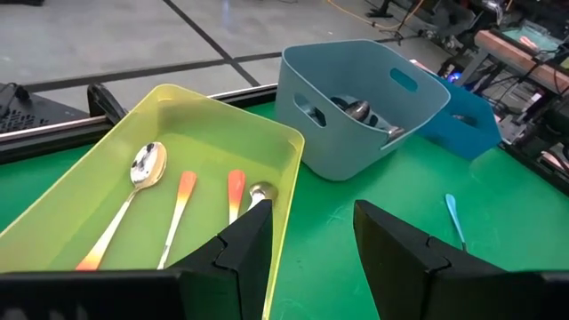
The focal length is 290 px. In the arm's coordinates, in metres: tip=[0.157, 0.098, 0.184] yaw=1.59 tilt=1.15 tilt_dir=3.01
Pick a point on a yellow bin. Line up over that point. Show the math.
Yellow bin: pixel (220, 139)
Spot straight below the gripper: below the picture
Gap right in the picture ≈ -0.046 m
Gap up in the picture ≈ 0.223 m
Picture right, in the arm's axes = (cos(yaw), sin(yaw)) = (cos(1.59), sin(1.59)) = (-0.019, 1.000)
Picture up, in the arm's axes = (-sin(yaw), cos(yaw)) = (-1.000, -0.019)
Move = gap right × picture right + gap up × picture up = -0.046 × (-0.019, 1.000) + 0.223 × (-1.000, -0.019) = (-0.222, -0.050) m
Goal = tip + move = (0.157, 0.098) + (-0.222, -0.050) = (-0.065, 0.048) m
Length of the move = √((-0.222)² + (-0.050)²) = 0.228 m
Lined up before the move (within 0.02 m)? 0.228 ≥ 0.02, so no
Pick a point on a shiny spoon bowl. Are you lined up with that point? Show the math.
Shiny spoon bowl: pixel (148, 164)
Spot straight below the gripper: below the picture
Gap right in the picture ≈ -0.112 m
Gap up in the picture ≈ 0.155 m
Picture right, in the arm's axes = (cos(yaw), sin(yaw)) = (cos(1.59), sin(1.59)) = (-0.019, 1.000)
Picture up, in the arm's axes = (-sin(yaw), cos(yaw)) = (-1.000, -0.019)
Move = gap right × picture right + gap up × picture up = -0.112 × (-0.019, 1.000) + 0.155 × (-1.000, -0.019) = (-0.153, -0.115) m
Goal = tip + move = (0.157, 0.098) + (-0.153, -0.115) = (0.004, -0.017) m
Length of the move = √((-0.153)² + (-0.115)²) = 0.191 m
Lined up (within 0.02 m)? 0.191 ≥ 0.02, so no
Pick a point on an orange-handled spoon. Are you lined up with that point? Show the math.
Orange-handled spoon: pixel (188, 178)
Spot straight below the gripper: below the picture
Gap right in the picture ≈ -0.069 m
Gap up in the picture ≈ 0.157 m
Picture right, in the arm's axes = (cos(yaw), sin(yaw)) = (cos(1.59), sin(1.59)) = (-0.019, 1.000)
Picture up, in the arm's axes = (-sin(yaw), cos(yaw)) = (-1.000, -0.019)
Move = gap right × picture right + gap up × picture up = -0.069 × (-0.019, 1.000) + 0.157 × (-1.000, -0.019) = (-0.156, -0.072) m
Goal = tip + move = (0.157, 0.098) + (-0.156, -0.072) = (0.001, 0.026) m
Length of the move = √((-0.156)² + (-0.072)²) = 0.172 m
Lined up (within 0.02 m)? 0.172 ≥ 0.02, so no
